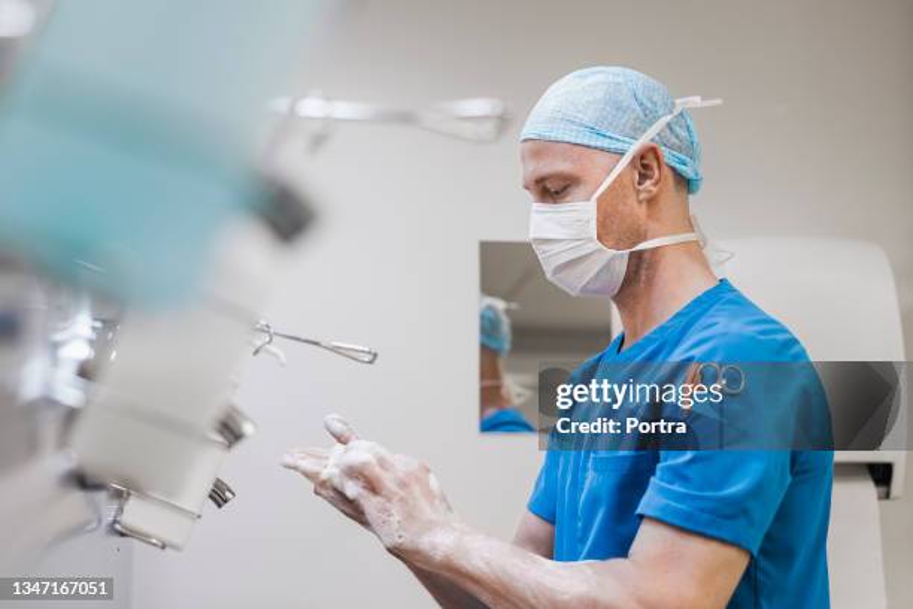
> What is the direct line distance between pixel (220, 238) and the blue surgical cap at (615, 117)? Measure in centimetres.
104.5 centimetres
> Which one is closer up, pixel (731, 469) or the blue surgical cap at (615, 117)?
pixel (731, 469)
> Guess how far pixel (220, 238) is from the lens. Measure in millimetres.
992 millimetres
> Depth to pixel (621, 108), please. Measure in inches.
77.1 inches
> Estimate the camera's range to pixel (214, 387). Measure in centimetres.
101.4 centimetres
